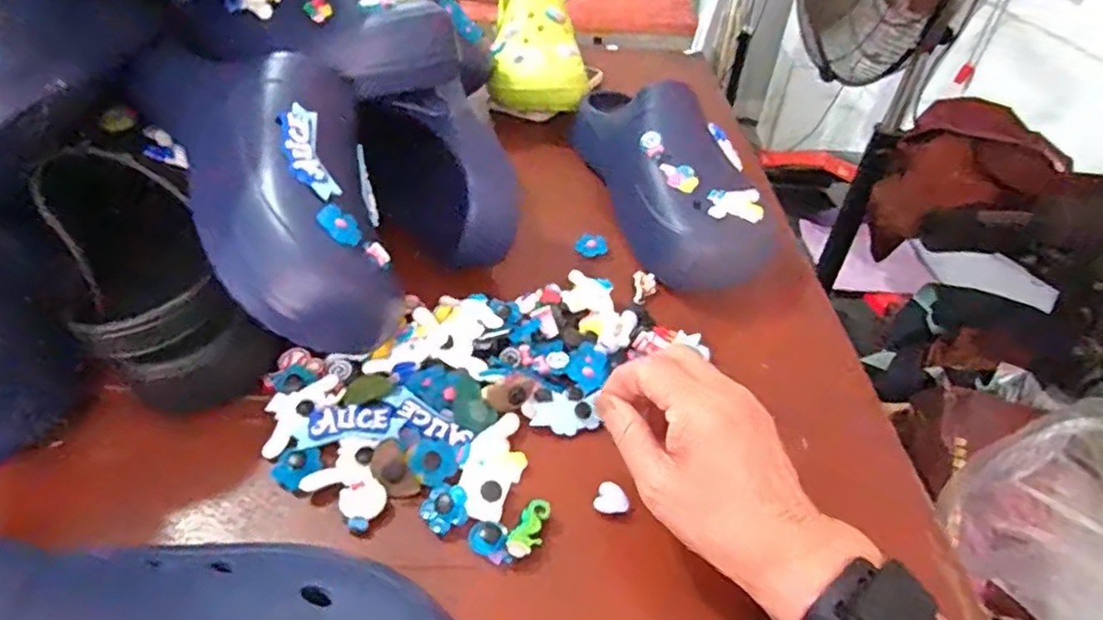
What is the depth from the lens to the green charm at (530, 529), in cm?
32.3
